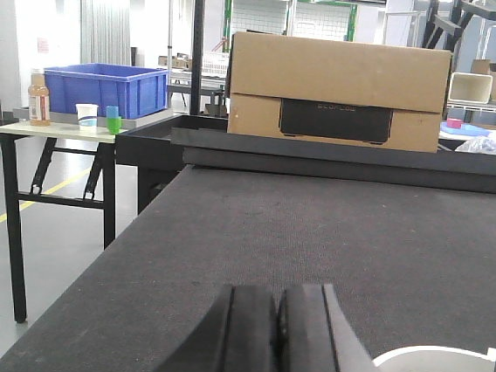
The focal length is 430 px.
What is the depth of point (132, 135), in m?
1.294
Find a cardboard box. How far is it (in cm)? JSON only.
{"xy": [341, 87], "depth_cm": 90.4}
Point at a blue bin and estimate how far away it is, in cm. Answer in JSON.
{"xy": [105, 90], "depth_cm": 141.6}
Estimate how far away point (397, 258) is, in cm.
57.5
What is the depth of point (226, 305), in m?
0.100
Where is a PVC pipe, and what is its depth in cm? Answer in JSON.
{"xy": [437, 358], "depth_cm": 35.5}
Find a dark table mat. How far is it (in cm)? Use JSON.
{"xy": [349, 236], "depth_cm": 63.5}
